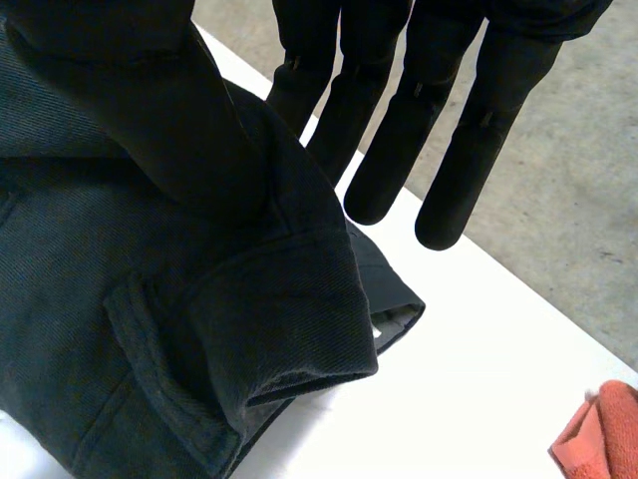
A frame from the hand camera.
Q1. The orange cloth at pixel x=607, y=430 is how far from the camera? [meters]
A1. 0.323

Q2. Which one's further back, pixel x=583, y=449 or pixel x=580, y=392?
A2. pixel x=580, y=392

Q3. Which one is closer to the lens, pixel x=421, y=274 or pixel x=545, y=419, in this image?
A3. pixel x=545, y=419

